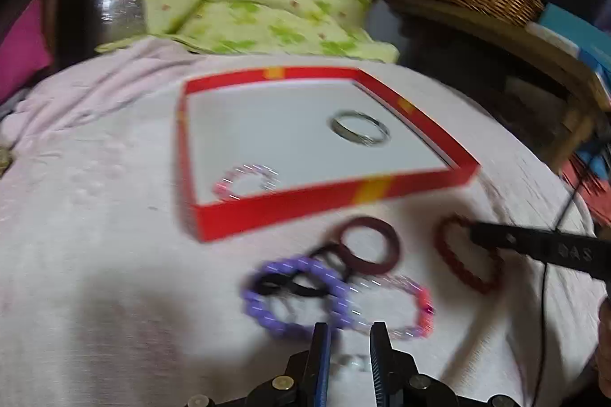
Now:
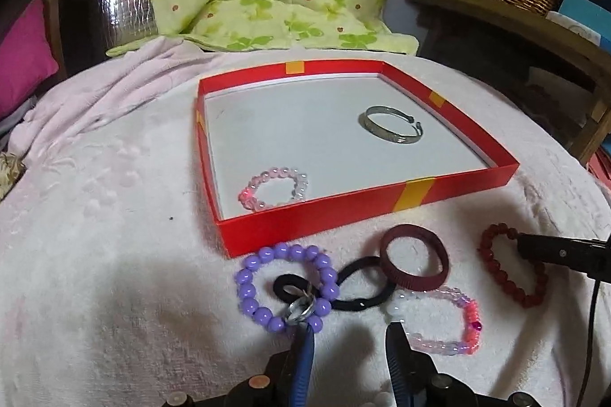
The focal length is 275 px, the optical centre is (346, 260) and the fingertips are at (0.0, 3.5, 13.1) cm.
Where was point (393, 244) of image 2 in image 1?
[351, 233]
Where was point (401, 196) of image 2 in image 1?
[361, 190]
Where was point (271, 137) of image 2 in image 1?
[247, 136]
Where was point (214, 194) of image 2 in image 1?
[193, 187]
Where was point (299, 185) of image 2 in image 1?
[269, 180]
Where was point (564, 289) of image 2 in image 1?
[519, 279]
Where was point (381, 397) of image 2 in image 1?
[336, 369]
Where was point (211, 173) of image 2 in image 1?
[191, 168]
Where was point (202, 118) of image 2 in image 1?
[186, 117]
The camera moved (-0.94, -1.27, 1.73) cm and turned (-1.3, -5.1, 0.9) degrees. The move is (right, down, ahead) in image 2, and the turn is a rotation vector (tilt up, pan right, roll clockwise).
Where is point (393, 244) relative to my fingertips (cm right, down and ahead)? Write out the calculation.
Match in image 1: (351, 233)
Lens distortion: small
Corrected for the turn = (351, 233) rotated by (1.3, 5.1, -0.9) degrees = (375, 226)
Parallax in x = 375 - 393 = -18 px
Pixels from centre = 375 - 346 = 29 px
Depth = (focal length * move right - pixels from centre * move ahead) / parallax = (275 * (-0.94) - 29 * 1.73) / (-18) = (-258.5 - 50.17) / (-18) = -308.67 / (-18) = 17.1 cm
Right of the camera = (x - centre x) * depth / focal length = (393 - 346) * 17.1 / 275 = 2.9 cm
Down from the camera = (y - centre y) * depth / focal length = (244 - 260) * 17.1 / 275 = -1.0 cm
From the fingertips = (right, down, depth) - fingertips = (2.9, -1.0, 17.1) - (0.0, 3.5, 13.1) = (2.9, -4.5, 4.0) cm
Is that point where the fingertips would close? no
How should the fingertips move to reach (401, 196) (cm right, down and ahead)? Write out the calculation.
Match in image 1: (361, 190)
Lens distortion: too large to triangulate
Estimated depth ~ 17.6 cm
Right of the camera = (x - centre x) * depth / focal length = (401 - 346) * 17.6 / 275 = 3.5 cm
Down from the camera = (y - centre y) * depth / focal length = (196 - 260) * 17.6 / 275 = -4.1 cm
From the fingertips = (right, down, depth) - fingertips = (3.5, -4.1, 17.6) - (0.0, 3.5, 13.1) = (3.5, -7.6, 4.5) cm
Is that point where the fingertips would close? no
